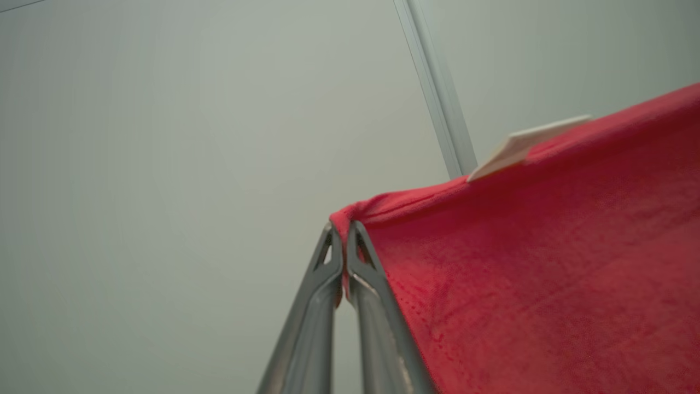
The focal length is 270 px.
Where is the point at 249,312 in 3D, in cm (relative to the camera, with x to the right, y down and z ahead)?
(-15.4, 19.5, 42.0)

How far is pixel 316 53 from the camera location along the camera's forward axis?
1.518ft

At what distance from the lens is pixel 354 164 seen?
0.466 metres

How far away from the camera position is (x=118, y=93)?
41.7cm

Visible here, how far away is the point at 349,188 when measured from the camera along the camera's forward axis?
46.4 cm

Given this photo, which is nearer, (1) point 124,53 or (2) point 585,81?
(1) point 124,53

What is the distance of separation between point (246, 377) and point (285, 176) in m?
0.323

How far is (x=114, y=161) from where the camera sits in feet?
1.359

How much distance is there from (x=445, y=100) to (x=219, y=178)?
0.421 meters

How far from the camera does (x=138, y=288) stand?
15.93 inches

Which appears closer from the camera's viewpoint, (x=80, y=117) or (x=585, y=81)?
(x=80, y=117)

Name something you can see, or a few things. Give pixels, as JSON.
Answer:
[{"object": "garment", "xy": [547, 274]}]

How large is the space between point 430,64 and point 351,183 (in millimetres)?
266

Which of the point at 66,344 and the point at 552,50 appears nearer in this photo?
the point at 66,344

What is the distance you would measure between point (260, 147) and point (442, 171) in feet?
1.059

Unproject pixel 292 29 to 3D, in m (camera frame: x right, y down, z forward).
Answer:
(-0.094, -0.273, 0.458)

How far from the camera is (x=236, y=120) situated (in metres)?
0.442

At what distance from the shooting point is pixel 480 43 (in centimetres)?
49.6
